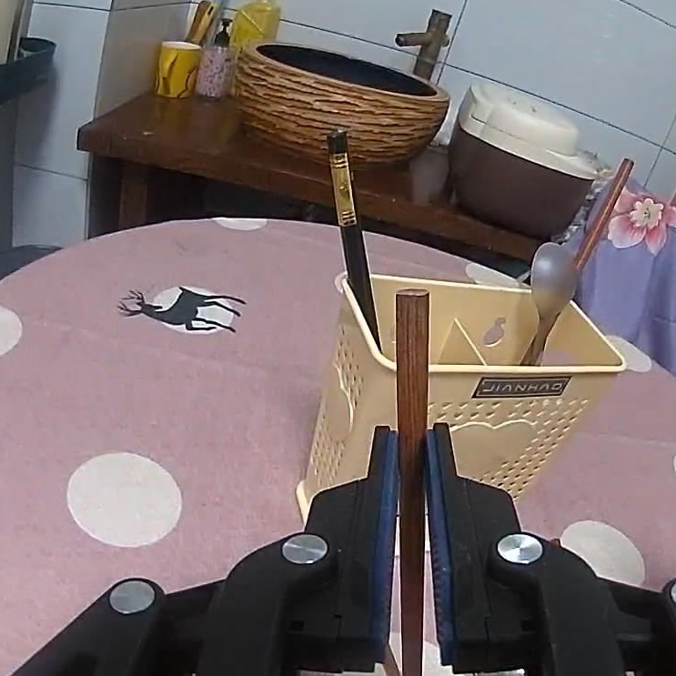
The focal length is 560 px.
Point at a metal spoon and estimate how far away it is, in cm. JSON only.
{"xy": [554, 269], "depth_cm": 30.7}
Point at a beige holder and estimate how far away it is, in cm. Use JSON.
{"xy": [509, 413], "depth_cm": 26.3}
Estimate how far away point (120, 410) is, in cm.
33.6
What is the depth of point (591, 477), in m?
0.428
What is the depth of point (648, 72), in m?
1.192
